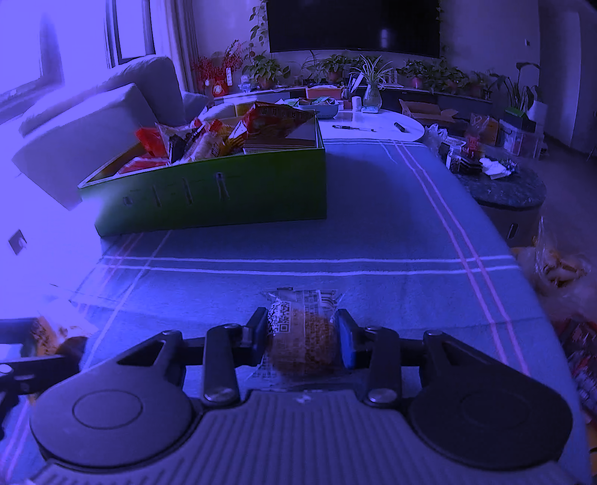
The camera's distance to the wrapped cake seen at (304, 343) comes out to 113 mm.
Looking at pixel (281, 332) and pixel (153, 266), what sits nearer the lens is pixel (281, 332).
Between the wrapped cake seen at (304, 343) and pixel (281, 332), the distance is 12 mm.
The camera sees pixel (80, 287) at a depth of 195 mm.
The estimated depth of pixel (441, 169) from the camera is 328 mm.
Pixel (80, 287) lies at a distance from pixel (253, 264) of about 171 mm.
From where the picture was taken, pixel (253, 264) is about 206 mm away.
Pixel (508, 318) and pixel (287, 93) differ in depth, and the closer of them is pixel (508, 318).
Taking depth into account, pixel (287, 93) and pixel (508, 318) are 2306 mm apart.
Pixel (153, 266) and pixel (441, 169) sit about 356 mm from each other.
